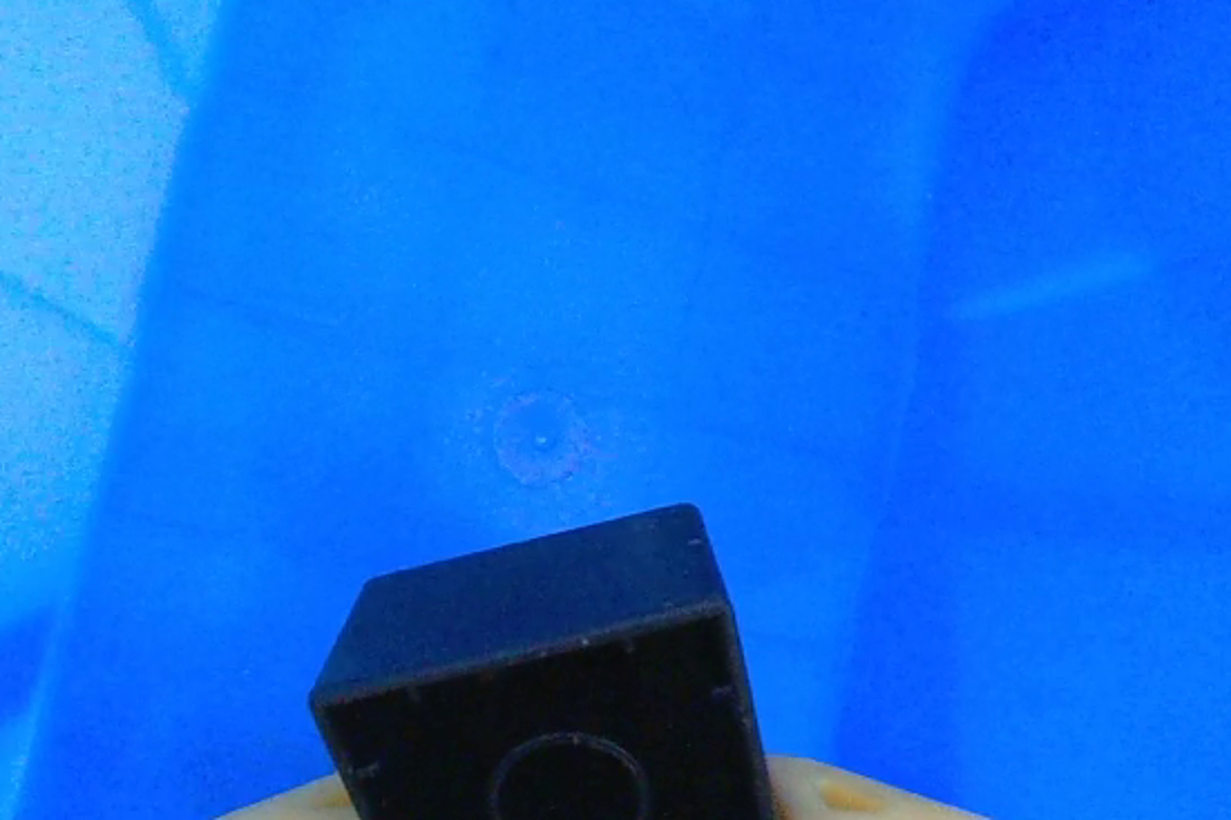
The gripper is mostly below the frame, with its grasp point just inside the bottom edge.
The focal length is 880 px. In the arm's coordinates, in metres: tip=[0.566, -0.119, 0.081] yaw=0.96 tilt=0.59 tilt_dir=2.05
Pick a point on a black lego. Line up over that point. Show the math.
Black lego: at (559, 769)
Spot straight below the gripper: (595, 806)
Error right in the image: about -0.010 m
Error up in the image: about 0.010 m
Image right, in the arm's axes = (cos(yaw), sin(yaw)) = (cos(0.96), sin(0.96)) = (0.574, 0.819)
Image up, in the arm's axes = (-sin(yaw), cos(yaw)) = (-0.819, 0.574)
Move = error right * image right + error up * image up = -0.010 * (0.574, 0.819) + 0.010 * (-0.819, 0.574) = (-0.014, -0.002) m
Goal = tip + move = (0.566, -0.119) + (-0.014, -0.002) = (0.552, -0.121) m
Distance to move = sqrt((-0.014)^2 + (-0.002)^2) = 0.014 m
Already lined up (within 0.02 m)? 0.014 < 0.02, so yes
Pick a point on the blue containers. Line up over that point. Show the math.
Blue containers: at (559, 224)
Spot straight below the gripper: (595, 806)
Error right in the image: about 0.009 m, after correcting for the viewing angle (in raw pixels, the point is left of the landing spot)
Error up in the image: about 0.080 m
Image right, in the arm's axes = (cos(yaw), sin(yaw)) = (cos(0.96), sin(0.96)) = (0.574, 0.819)
Image up, in the arm's axes = (-sin(yaw), cos(yaw)) = (-0.819, 0.574)
Move = error right * image right + error up * image up = 0.009 * (0.574, 0.819) + 0.080 * (-0.819, 0.574) = (-0.060, 0.053) m
Goal = tip + move = (0.566, -0.119) + (-0.060, 0.053) = (0.506, -0.066) m
Distance to move = sqrt((-0.060)^2 + 0.053^2) = 0.080 m
Already lined up (within 0.02 m)? 0.080 >= 0.02, so no
